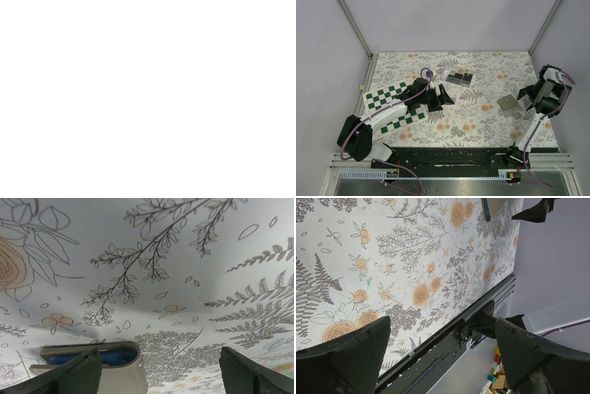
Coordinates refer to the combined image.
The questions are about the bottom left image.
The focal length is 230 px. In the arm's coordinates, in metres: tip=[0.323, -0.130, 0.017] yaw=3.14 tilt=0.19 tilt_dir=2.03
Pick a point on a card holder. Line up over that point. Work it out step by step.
Card holder: at (118, 375)
Going straight down, the gripper lands at: (160, 331)
Offset right in the picture ≈ -0.034 m
Offset up in the picture ≈ -0.036 m
Picture right, in the arm's axes = (cos(yaw), sin(yaw)) = (cos(3.14), sin(3.14)) = (-1.000, 0.002)
Picture up, in the arm's axes = (-sin(yaw), cos(yaw)) = (-0.002, -1.000)
Move = offset right × picture right + offset up × picture up = -0.034 × (-1.000, 0.002) + (-0.036) × (-0.002, -1.000) = (0.034, 0.036) m
New position = tip + move = (0.323, -0.130) + (0.034, 0.036) = (0.357, -0.094) m
Distance to move = √(0.034² + 0.036²) = 0.050 m
Already lined up (within 0.02 m)? 0.050 ≥ 0.02, so no
